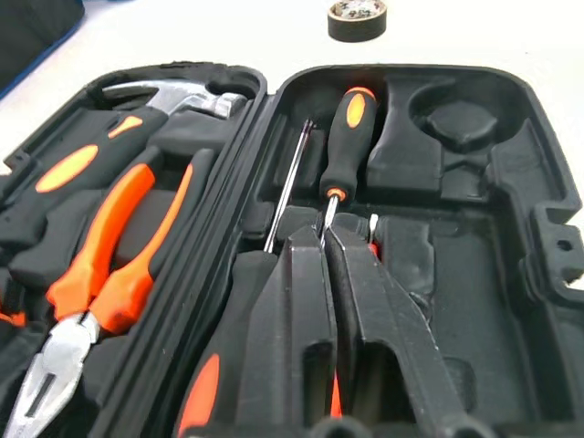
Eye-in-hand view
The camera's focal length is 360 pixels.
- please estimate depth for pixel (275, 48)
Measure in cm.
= 31.9
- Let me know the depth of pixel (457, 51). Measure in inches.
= 10.9
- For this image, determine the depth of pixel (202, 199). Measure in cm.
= 16.8
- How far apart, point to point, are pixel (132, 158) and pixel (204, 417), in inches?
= 5.9
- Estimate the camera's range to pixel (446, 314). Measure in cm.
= 14.2
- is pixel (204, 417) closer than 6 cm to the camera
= no
